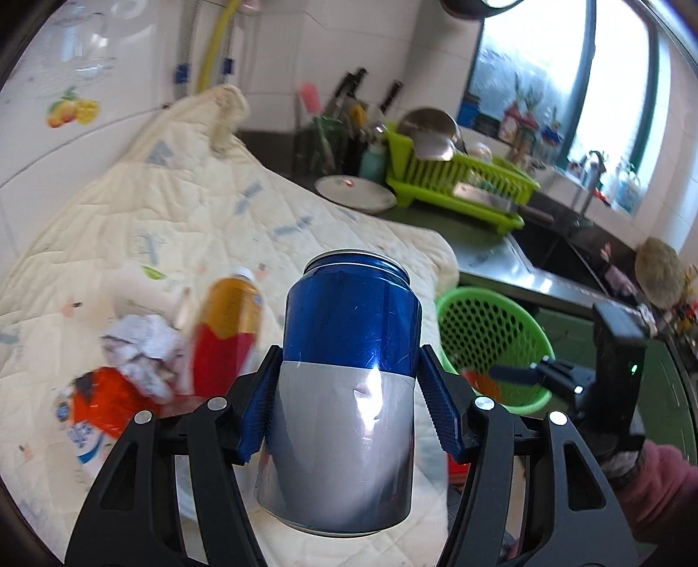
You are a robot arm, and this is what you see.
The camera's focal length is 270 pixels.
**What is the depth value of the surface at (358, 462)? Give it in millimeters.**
About 70mm.

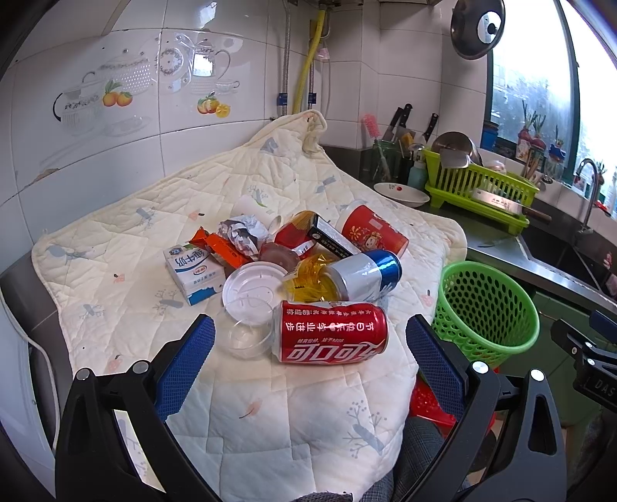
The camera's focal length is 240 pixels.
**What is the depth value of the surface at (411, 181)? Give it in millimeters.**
About 782mm.

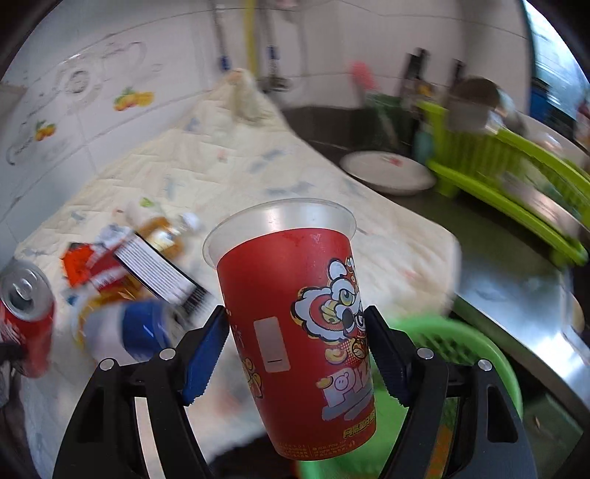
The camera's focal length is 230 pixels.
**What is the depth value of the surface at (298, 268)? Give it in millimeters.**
About 90mm.

